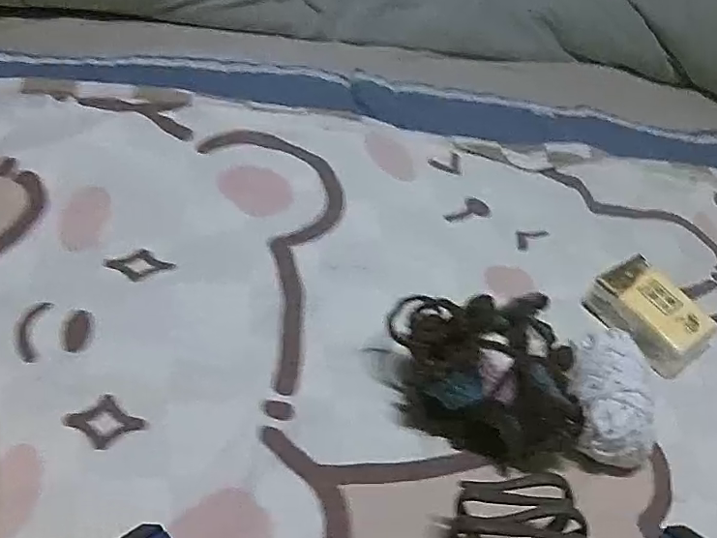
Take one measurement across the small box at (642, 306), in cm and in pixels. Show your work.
Actual span ≈ 7.8 cm
Opposite edges: (604, 272), (699, 356)
Apparent span = √((699 − 604)² + (356 − 272)²) = 127 px
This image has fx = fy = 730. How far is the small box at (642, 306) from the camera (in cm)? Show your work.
Depth = focal length × actual span / apparent span = 730 × 7.8 / 127 = 44.8 cm
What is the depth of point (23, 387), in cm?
29.5
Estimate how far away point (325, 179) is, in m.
0.44
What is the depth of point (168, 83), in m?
0.45
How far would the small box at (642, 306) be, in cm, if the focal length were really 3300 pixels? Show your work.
Depth = focal length × actual span / apparent span = 3300 × 7.8 / 127 = 202.7 cm
